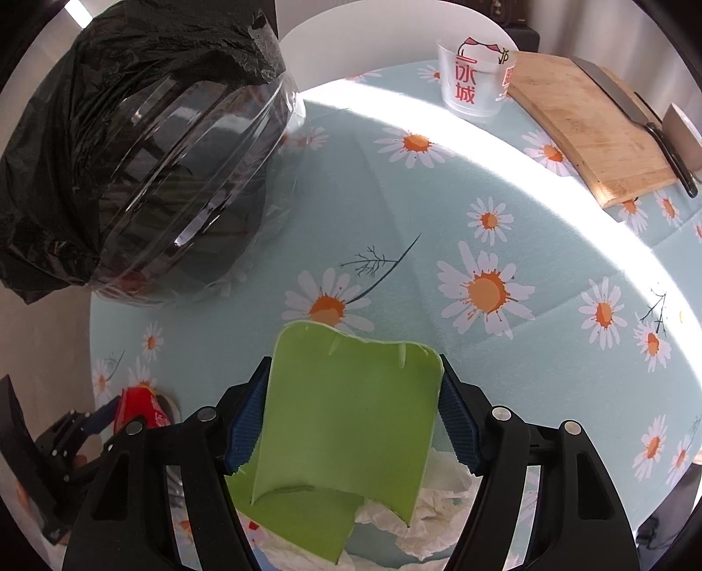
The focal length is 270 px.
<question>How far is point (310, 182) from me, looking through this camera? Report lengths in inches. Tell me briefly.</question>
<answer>Seen from the camera, point (310, 182) lies at a depth of 8 inches.</answer>
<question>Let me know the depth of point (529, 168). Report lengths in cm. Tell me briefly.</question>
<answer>Looking through the camera, point (529, 168) is about 17 centimeters away.</answer>
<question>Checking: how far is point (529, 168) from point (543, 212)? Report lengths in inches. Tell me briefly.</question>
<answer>From point (529, 168) to point (543, 212) it is 2 inches.</answer>
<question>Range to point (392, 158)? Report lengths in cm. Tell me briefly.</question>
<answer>From the viewpoint of this photo, point (392, 158) is 20 centimeters away.</answer>
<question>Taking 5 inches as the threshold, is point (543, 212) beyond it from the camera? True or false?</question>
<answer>True</answer>
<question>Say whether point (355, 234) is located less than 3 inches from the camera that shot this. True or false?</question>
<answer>False</answer>
